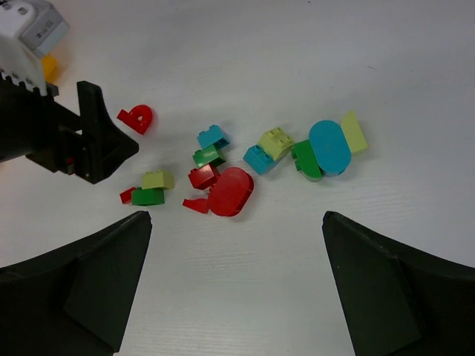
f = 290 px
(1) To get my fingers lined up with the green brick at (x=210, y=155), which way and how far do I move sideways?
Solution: 3 cm left, more or less.
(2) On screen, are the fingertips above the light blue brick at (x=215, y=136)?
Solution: No.
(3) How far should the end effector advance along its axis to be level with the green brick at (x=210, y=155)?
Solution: Approx. 18 cm.
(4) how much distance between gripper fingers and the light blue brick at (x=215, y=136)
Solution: About 23 cm straight-line.
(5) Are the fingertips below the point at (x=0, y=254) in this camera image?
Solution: No.
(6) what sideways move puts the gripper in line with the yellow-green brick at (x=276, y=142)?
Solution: That's 5 cm right.
